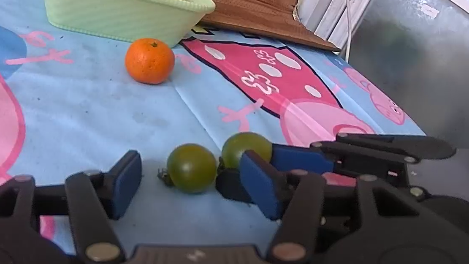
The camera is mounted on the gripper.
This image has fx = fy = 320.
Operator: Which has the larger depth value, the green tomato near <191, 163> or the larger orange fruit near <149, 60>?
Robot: larger orange fruit
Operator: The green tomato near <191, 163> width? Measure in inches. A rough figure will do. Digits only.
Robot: 1
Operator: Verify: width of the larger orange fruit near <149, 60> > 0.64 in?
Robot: yep
